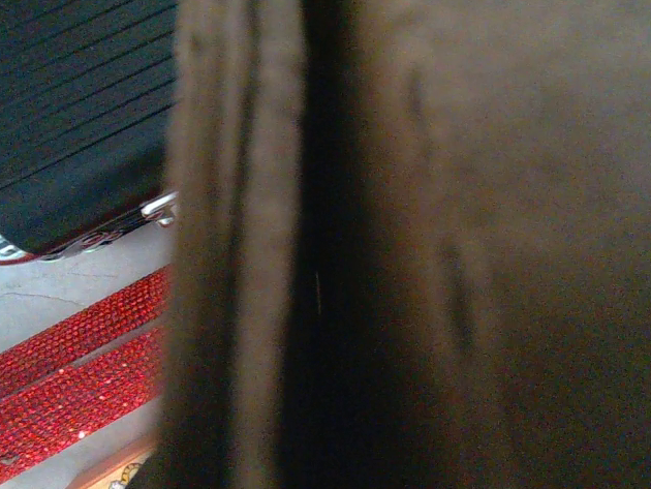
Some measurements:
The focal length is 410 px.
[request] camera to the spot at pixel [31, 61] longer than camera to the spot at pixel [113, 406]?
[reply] No.
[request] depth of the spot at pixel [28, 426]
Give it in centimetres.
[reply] Maybe 11.9 cm.
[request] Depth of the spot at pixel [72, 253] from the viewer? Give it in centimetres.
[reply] The spot at pixel [72, 253] sits about 12.1 cm away.
